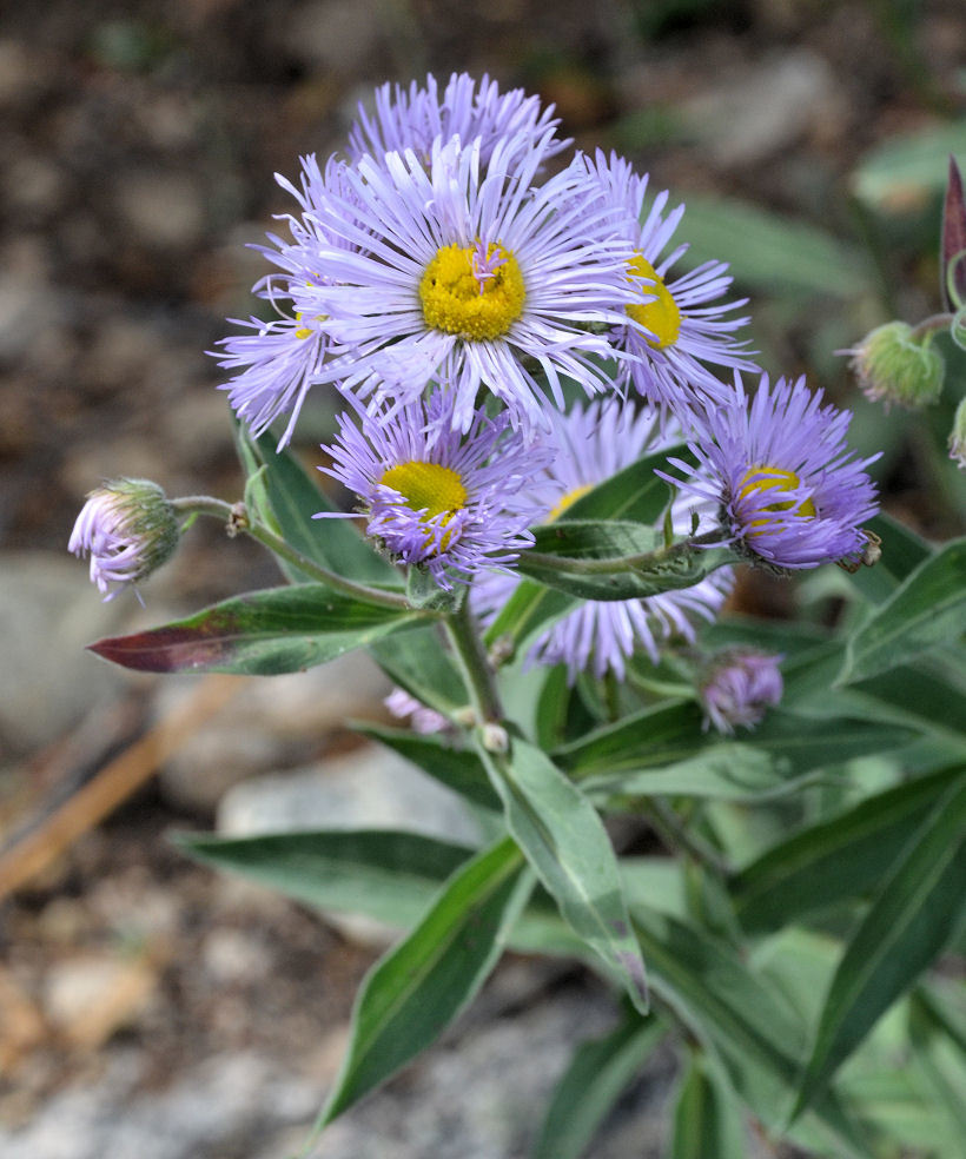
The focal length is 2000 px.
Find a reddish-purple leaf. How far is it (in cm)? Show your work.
Pixel: (257, 633)
Endpoints: (97, 654), (412, 614)
Size in pixels = √((412 - 97)² + (654 - 614)²) = 318 px
Actual size ≈ 4.0 cm
Distance from the camera = focal length · actual size / size in pixels = 2000 · 4.0 / 318 = 25.2 cm
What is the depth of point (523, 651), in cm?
27.5
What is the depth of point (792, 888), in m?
0.325
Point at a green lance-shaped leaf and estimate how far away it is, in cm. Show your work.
Pixel: (688, 742)
Endpoints: (557, 749), (911, 735)
Size in pixels = √((911 - 557)² + (749 - 735)²) = 354 px
Actual size ≈ 5.1 cm
Distance from the camera = focal length · actual size / size in pixels = 2000 · 5.1 / 354 = 28.8 cm
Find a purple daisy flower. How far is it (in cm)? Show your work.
Pixel: (471, 277)
Endpoints: (313, 251), (629, 300)
Size in pixels = √((629 - 313)² + (300 - 251)²) = 320 px
Actual size ≈ 3.7 cm
Distance from the camera = focal length · actual size / size in pixels = 2000 · 3.7 / 320 = 23.1 cm
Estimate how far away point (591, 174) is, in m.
0.233
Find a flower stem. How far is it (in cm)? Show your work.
Pixel: (288, 551)
Endpoints: (172, 499), (436, 615)
Size in pixels = √((436 - 172)² + (615 - 499)²) = 288 px
Actual size ≈ 3.6 cm
Distance from the camera = focal length · actual size / size in pixels = 2000 · 3.6 / 288 = 25.0 cm
